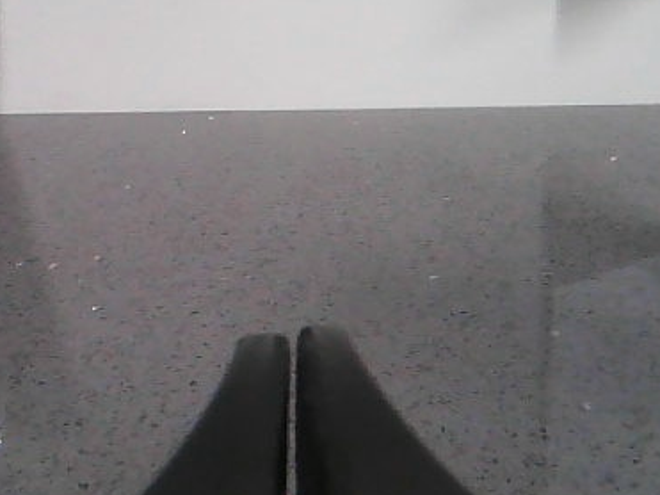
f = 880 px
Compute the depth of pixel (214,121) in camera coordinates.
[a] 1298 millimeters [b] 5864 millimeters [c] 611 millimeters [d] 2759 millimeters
[c] 611 millimeters

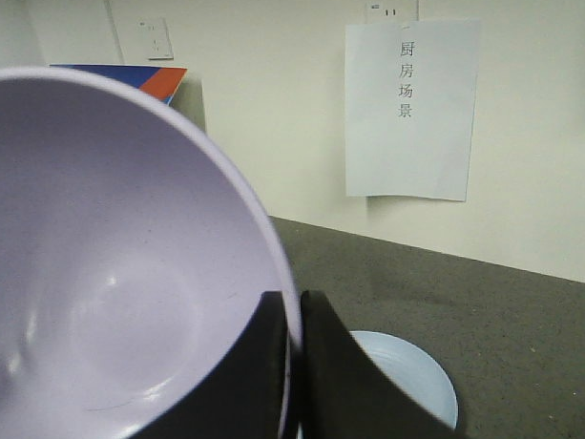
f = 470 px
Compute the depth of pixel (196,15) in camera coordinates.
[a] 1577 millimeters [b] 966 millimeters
[b] 966 millimeters

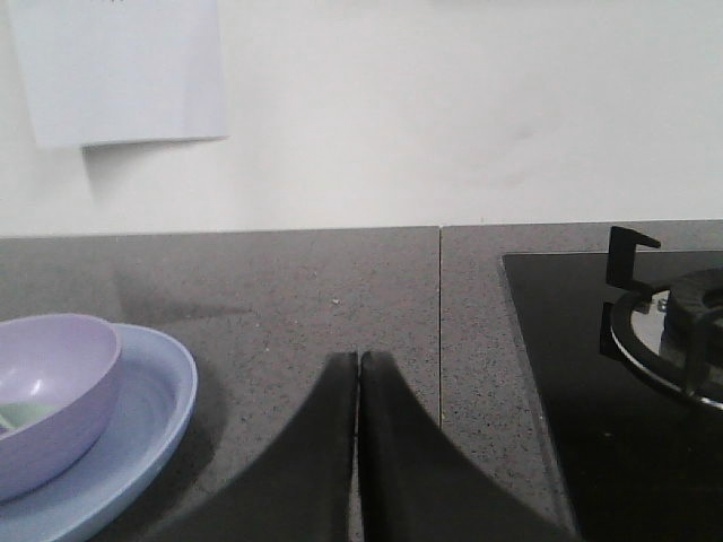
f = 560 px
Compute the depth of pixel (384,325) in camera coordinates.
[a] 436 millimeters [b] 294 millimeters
[a] 436 millimeters

